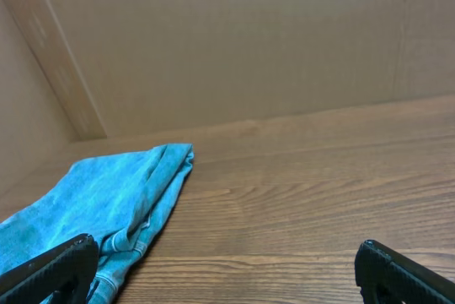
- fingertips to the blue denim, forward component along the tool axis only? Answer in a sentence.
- To be level with the blue denim, the gripper must still advance 23.7 cm.
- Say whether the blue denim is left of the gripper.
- yes
